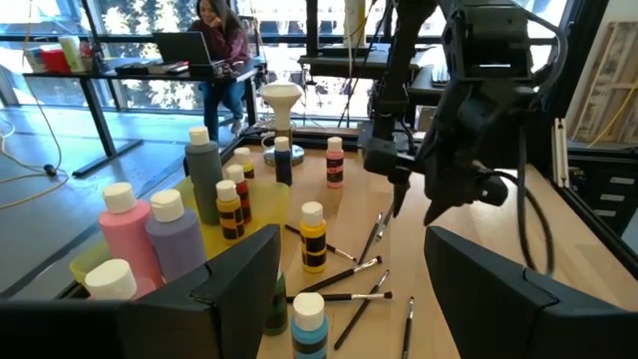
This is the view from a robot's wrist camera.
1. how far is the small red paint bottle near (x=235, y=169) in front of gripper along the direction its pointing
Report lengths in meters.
0.388 m.
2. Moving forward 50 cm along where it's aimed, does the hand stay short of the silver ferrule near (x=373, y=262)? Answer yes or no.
No.
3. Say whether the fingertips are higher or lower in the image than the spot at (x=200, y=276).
Higher.
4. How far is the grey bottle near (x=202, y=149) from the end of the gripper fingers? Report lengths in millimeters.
426 mm.
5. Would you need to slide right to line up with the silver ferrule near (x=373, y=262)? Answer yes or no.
Yes.
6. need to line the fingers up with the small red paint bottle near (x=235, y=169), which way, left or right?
Left.
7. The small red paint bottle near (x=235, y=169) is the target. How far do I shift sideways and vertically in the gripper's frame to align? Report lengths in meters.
Left: 0.147 m, down: 0.098 m.
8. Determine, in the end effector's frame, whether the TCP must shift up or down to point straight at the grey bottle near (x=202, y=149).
Down.
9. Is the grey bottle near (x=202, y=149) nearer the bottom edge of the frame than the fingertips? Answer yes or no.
No.
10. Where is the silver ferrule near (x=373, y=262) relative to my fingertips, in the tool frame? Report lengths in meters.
Right: 0.062 m, down: 0.210 m, forward: 0.298 m.
